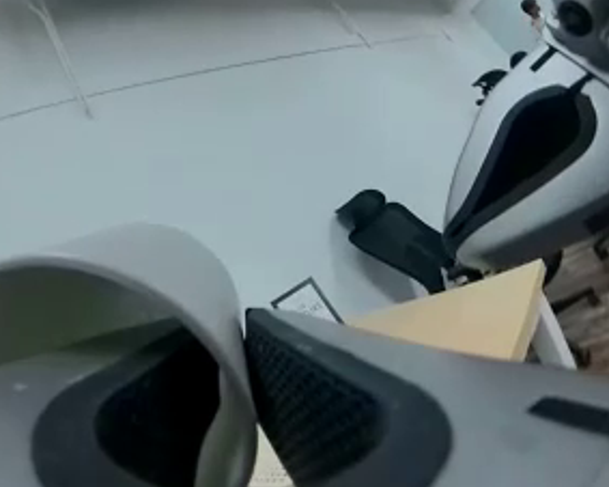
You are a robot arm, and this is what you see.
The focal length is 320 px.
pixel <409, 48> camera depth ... 10 ft
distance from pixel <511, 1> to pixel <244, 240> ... 20 ft
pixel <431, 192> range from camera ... 8 ft
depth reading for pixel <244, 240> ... 5 ft
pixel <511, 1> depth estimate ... 14 ft
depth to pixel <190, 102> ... 5 ft
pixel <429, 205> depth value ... 7 ft
